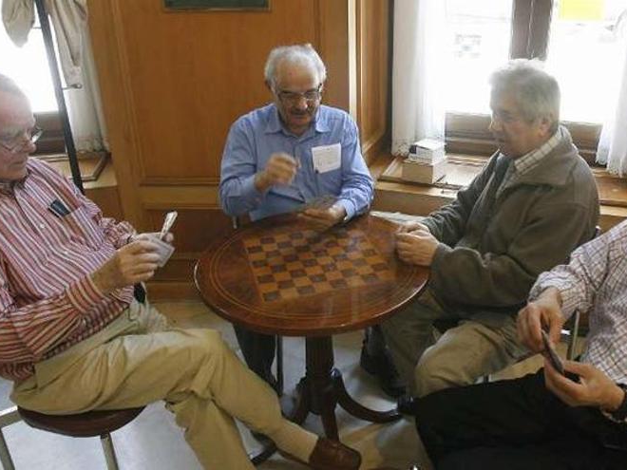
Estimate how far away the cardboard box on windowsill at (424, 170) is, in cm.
278.3
